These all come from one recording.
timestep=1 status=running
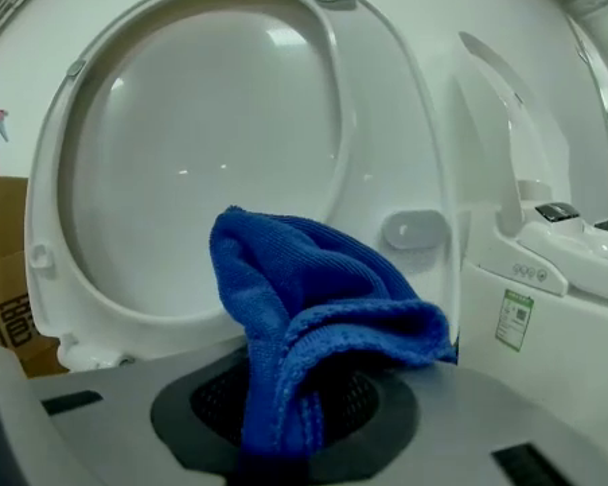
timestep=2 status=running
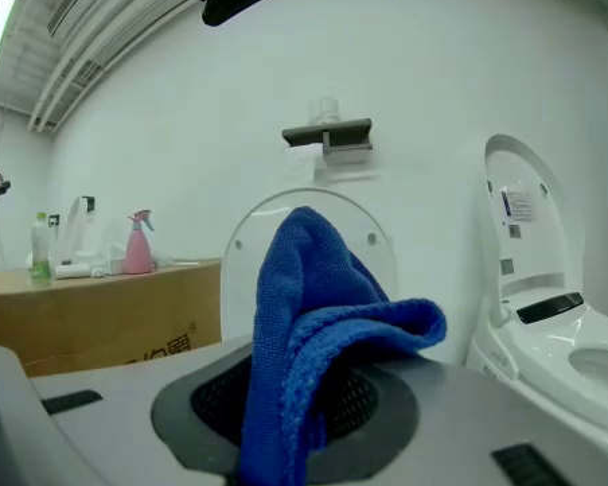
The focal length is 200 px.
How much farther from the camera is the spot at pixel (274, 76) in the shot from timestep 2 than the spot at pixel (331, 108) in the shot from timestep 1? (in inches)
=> 25.5 inches
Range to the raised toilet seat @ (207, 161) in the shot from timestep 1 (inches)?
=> 4.8 inches
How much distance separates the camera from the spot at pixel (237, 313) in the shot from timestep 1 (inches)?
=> 3.4 inches
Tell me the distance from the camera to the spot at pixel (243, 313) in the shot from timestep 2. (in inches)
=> 16.6 inches
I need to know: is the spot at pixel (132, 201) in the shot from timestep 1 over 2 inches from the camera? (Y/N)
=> Y
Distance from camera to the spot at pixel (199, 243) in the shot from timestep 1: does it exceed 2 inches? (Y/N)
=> Y
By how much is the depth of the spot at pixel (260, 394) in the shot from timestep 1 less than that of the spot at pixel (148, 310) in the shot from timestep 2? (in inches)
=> 13.5 inches
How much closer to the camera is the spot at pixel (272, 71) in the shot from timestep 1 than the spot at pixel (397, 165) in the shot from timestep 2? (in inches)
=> 21.0 inches
